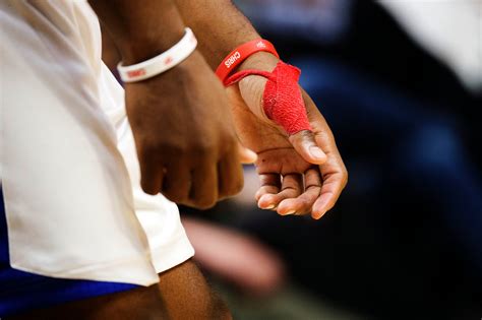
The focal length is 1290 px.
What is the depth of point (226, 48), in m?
1.226
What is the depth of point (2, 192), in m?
1.003
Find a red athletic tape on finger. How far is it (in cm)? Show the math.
Location: (281, 97)
Edge pixels: (258, 70), (308, 129)
Apparent span = sqrt((308 - 258)^2 + (129 - 70)^2) = 77 px
Actual span: about 7.0 cm
Distance from the camera = focal length * actual span / apparent span = 1290 * 7.0 / 77 = 117.3 cm
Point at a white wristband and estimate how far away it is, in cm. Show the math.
Location: (160, 60)
Edge pixels: (122, 79), (196, 41)
Apparent span = sqrt((196 - 122)^2 + (79 - 41)^2) = 83 px
Actual span: about 6.5 cm
Distance from the camera = focal length * actual span / apparent span = 1290 * 6.5 / 83 = 101.0 cm
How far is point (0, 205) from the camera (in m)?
1.006
